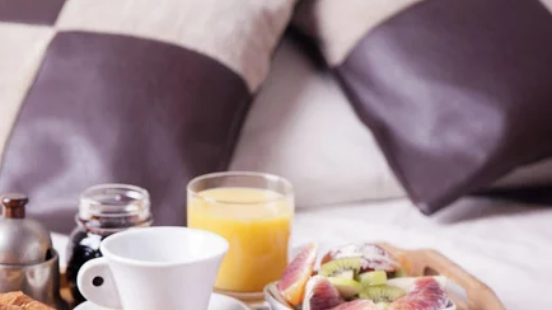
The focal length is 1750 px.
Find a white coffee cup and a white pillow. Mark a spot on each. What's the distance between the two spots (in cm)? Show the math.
White coffee cup: pixel (157, 276), depth ≈ 129.1 cm
White pillow: pixel (312, 136), depth ≈ 183.6 cm
Difference across the image ≈ 20.9 cm
Depth difference = 183.6 − 129.1 = 54.5 cm
Total distance = √(difference across the image² + depth difference²) = √(20.9² + 54.5²) = 58.4 cm
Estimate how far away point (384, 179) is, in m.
1.84
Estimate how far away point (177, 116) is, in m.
1.73
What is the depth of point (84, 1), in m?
1.81
